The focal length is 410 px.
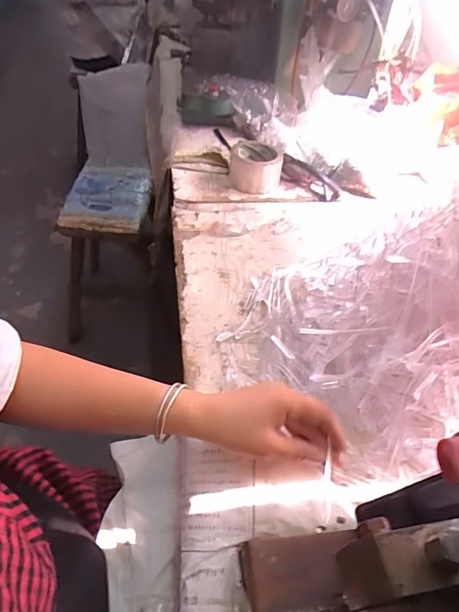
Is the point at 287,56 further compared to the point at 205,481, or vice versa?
the point at 287,56

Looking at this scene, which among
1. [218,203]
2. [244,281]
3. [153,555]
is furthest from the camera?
[218,203]

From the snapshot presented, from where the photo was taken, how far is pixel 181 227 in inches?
29.94

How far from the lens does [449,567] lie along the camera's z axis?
0.195 meters

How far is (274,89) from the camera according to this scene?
1.014 m

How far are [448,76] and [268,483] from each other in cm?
107.0

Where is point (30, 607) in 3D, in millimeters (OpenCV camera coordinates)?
(-136, 208, 260)

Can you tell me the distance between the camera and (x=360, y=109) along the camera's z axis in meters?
0.957

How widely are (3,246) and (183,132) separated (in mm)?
1604

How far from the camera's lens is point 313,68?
1007 mm

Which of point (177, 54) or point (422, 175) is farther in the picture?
point (177, 54)

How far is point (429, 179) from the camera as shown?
937 mm

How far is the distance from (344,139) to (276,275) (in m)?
0.471

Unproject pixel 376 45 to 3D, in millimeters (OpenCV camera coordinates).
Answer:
(325, -557, 960)

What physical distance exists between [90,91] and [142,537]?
1709mm

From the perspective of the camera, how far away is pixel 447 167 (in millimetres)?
957

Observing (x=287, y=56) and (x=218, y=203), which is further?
(x=287, y=56)

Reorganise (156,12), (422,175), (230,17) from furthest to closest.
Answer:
(156,12), (230,17), (422,175)

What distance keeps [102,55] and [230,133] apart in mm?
1031

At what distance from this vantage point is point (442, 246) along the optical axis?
1.614ft

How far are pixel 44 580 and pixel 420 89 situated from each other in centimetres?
118.6

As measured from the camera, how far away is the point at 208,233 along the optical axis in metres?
0.753

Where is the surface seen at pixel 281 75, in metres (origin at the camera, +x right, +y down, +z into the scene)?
(0.124, -0.522, 1.020)
